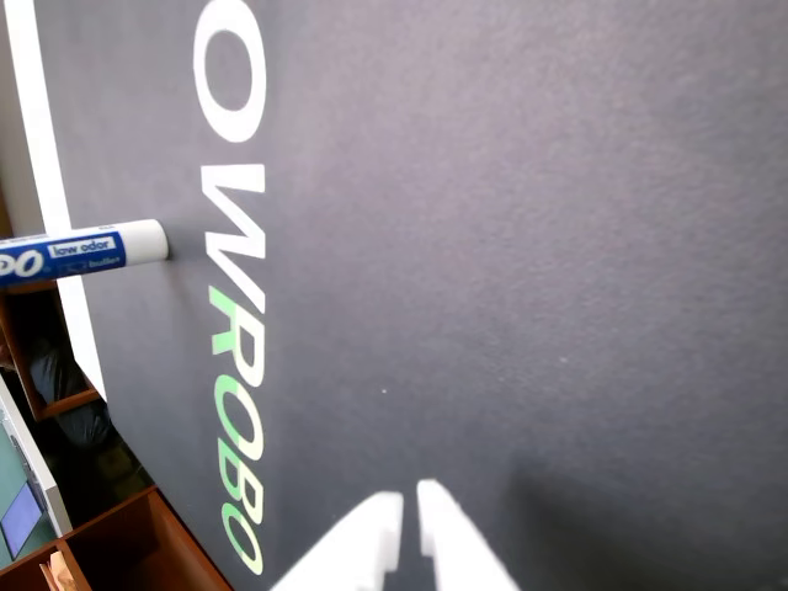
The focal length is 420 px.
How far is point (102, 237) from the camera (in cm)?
17.0
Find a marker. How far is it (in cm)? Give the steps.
Location: (85, 255)
Edges: (78, 229), (85, 274)
Size in the image = √((85 − 78)² + (274 − 229)²) = 46 px
True size ≈ 1.7 cm
Distance from the camera = focal length × true size / size in the image = 420 × 1.7 / 46 = 15.5 cm
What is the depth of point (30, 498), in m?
1.764
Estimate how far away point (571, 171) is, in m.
0.071
